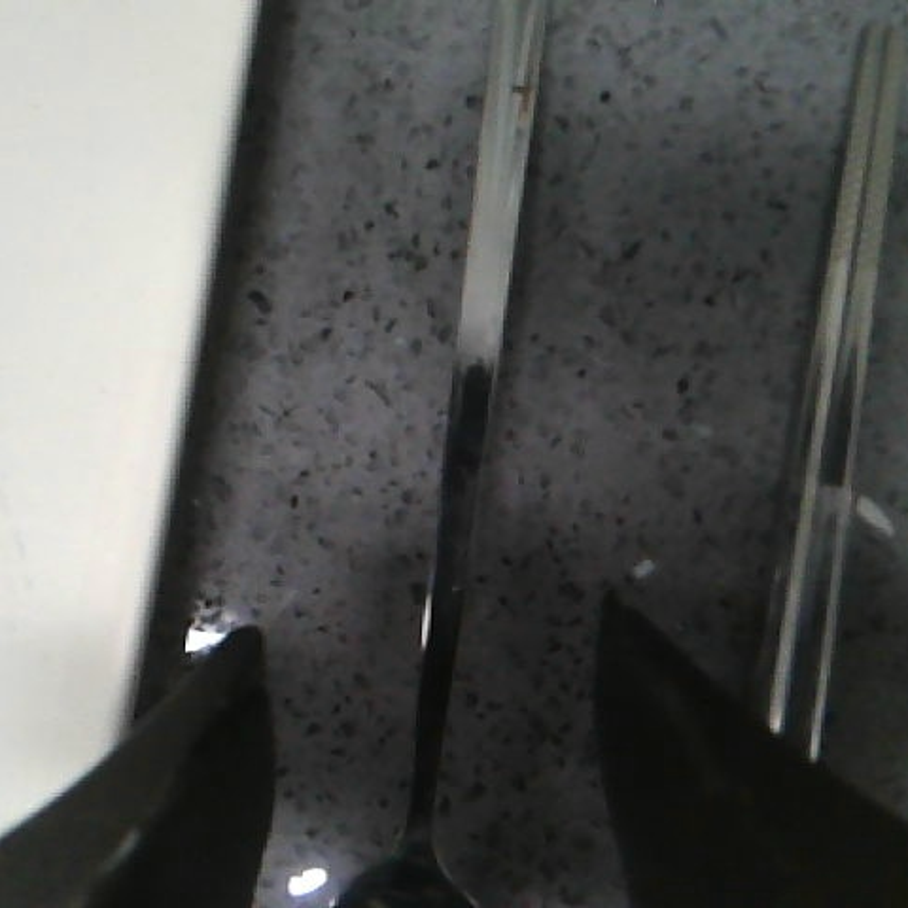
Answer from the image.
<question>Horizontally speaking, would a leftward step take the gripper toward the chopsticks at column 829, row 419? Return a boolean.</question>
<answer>False</answer>
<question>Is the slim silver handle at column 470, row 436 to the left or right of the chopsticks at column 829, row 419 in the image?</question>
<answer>left</answer>
